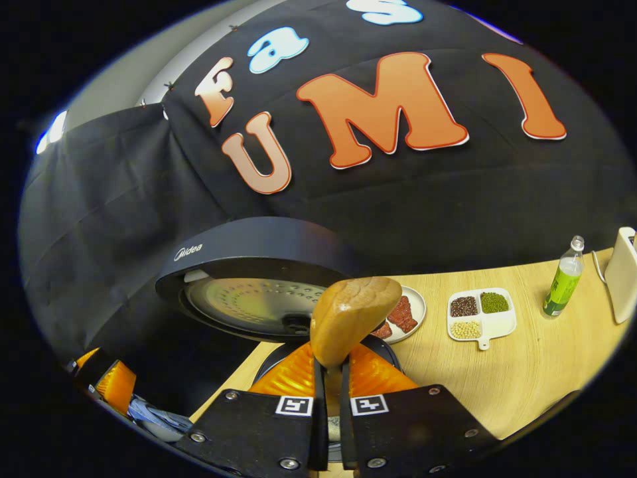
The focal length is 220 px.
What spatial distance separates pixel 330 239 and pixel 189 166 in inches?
40.39

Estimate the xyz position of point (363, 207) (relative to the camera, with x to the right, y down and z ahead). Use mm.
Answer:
(127, -101, 578)

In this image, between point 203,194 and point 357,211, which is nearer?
point 357,211

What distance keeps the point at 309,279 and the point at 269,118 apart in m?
0.620

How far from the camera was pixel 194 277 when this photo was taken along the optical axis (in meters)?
0.122

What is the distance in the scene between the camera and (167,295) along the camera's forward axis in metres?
0.149

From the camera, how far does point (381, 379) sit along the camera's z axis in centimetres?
7.9

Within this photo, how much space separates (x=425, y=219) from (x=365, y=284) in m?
0.508

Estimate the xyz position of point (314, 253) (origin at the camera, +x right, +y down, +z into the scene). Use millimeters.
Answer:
(-2, 9, 120)

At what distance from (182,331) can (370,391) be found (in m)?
1.029

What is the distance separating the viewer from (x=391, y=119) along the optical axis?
0.407m

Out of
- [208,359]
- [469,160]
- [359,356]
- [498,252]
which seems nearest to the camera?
[359,356]

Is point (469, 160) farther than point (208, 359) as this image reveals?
No

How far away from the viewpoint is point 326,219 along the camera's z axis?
2.168ft

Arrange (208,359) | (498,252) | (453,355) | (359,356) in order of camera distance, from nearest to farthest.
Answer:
(359,356) → (453,355) → (498,252) → (208,359)

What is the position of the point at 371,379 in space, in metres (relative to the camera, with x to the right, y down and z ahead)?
(0.025, 0.078, 0.080)

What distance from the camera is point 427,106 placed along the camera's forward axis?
0.347 meters

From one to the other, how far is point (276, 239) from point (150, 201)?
95.2 cm

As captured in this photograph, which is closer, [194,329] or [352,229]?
[352,229]

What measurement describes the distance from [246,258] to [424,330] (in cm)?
45.3

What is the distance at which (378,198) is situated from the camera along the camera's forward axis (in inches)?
21.44

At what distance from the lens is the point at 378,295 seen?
0.086 metres

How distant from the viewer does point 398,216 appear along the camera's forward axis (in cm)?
54.9
